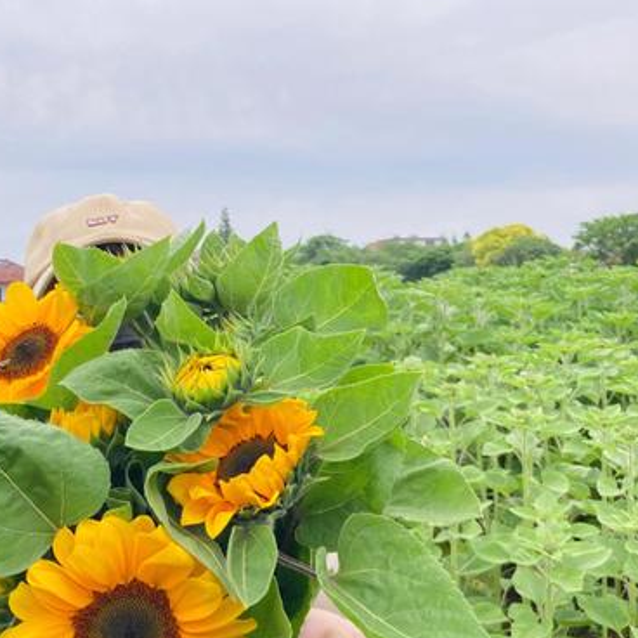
Say the depth of the yellow sunflower near column 243, row 462. Measure in m. Leave out the unit. 1.20
What distance is the large green leaf near column 406, row 598 from the camera at (m)? Leave out the unit. 1.18
Which is nearest the camera out of the beige cap and the dark sunflower center near column 127, row 633? dark sunflower center
Estimate depth: the spot at pixel column 143, row 278. Measure in m. Leave out the unit. 1.29
What's the distance from my viewpoint to the spot at pixel column 103, row 221 (m)? Leave out the unit. 1.66
What's the camera's distance to the spot at pixel column 328, row 468 (m)? Leave out the unit. 1.25
Let me know the depth of the spot at pixel column 94, row 422. Measure in m. Leave out the unit. 1.23
